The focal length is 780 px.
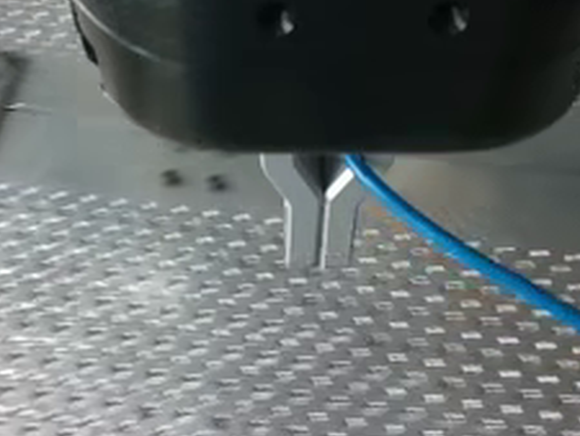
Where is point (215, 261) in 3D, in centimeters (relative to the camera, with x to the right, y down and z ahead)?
(-4.5, 2.7, 47.3)

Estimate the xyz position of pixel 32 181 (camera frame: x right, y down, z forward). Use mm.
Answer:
(-169, -24, 507)

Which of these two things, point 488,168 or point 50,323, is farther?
point 488,168

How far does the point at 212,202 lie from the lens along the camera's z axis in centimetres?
49.6

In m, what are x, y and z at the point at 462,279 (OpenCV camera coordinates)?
(0.101, 0.036, 0.465)

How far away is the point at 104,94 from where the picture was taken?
548mm

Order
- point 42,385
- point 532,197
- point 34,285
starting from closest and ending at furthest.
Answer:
1. point 42,385
2. point 34,285
3. point 532,197

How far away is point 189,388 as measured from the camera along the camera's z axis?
43.0cm

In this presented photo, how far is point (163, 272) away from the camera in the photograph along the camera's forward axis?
46.9cm

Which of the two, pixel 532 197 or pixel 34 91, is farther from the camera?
pixel 34 91

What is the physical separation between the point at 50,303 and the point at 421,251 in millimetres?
223

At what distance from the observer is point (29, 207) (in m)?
0.496

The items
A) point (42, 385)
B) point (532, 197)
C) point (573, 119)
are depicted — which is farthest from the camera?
point (573, 119)

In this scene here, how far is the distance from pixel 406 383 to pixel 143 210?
0.194 meters

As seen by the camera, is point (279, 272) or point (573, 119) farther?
point (573, 119)

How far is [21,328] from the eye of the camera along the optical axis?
1.480ft

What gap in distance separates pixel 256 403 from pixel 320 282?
8.2 centimetres

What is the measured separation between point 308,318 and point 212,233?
83 millimetres

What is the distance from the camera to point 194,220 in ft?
1.604

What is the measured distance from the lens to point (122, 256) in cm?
47.5

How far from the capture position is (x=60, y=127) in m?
0.531

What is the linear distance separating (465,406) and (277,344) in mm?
107
